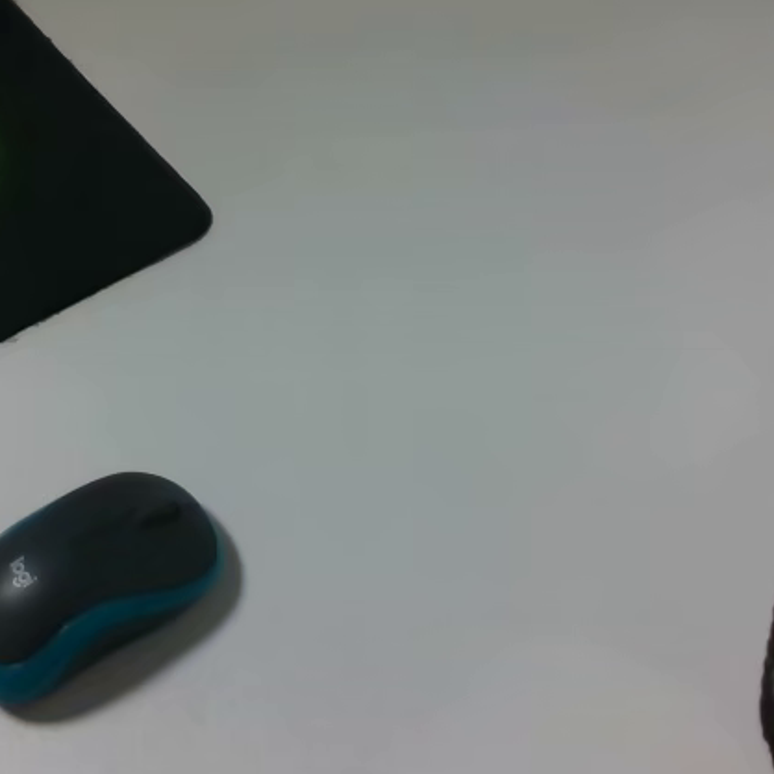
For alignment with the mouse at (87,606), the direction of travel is left.
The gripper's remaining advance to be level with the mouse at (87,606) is twenty-one centimetres.
